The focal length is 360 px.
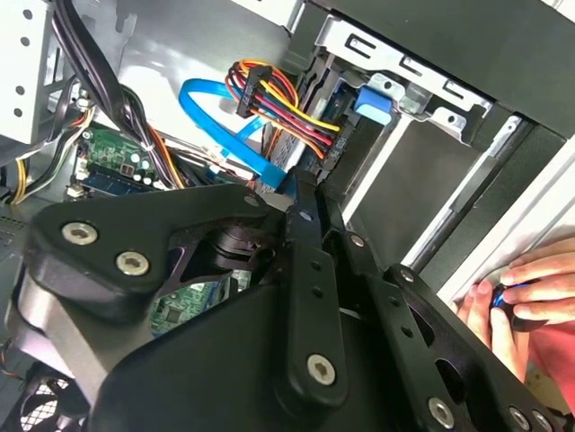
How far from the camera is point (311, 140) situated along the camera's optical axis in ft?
0.561

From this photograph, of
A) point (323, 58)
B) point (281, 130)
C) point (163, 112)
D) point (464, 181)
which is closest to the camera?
point (464, 181)

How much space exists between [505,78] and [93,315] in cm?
16.5

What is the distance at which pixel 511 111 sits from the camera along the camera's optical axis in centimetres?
15.4

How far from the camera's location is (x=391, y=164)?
29.5cm

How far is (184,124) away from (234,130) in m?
0.044

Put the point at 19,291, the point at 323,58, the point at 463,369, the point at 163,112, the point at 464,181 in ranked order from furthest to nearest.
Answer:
the point at 163,112, the point at 323,58, the point at 464,181, the point at 463,369, the point at 19,291

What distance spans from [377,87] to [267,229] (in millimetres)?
89

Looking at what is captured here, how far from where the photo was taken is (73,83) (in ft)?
0.719

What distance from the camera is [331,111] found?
174 millimetres

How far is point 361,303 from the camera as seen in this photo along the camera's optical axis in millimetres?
99

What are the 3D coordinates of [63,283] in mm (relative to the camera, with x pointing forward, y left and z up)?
(64, 40, -12)

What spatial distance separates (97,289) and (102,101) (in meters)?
0.173

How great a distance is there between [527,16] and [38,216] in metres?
0.171

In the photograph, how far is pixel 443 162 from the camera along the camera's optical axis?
0.718 ft

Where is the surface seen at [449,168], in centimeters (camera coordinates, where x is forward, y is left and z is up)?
(20.9, -9.7, 2.7)

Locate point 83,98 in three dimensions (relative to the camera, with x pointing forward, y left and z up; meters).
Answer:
(0.258, 0.148, 0.084)

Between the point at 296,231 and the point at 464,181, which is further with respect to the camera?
the point at 464,181

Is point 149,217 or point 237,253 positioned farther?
point 237,253

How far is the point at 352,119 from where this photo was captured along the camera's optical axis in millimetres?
169

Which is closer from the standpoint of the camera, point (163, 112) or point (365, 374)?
point (365, 374)

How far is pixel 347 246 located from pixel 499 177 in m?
0.094

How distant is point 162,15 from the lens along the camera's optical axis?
276 millimetres
